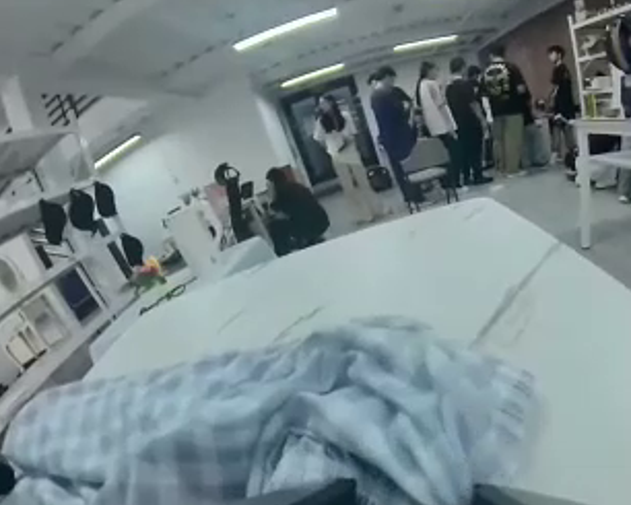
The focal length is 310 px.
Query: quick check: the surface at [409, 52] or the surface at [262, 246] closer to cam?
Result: The surface at [262, 246].
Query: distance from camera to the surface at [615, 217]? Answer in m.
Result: About 1.68 m.
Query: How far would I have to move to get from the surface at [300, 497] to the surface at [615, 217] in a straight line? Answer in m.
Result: About 2.77 m.
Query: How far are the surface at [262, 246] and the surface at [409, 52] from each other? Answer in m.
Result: About 5.68 m.
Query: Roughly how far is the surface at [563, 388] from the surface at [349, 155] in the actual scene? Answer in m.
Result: About 3.62 m.
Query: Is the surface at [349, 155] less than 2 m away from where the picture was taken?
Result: Nope.
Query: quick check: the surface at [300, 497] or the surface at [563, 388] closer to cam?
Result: The surface at [300, 497].
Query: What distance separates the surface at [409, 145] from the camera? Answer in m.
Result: About 3.41 m.
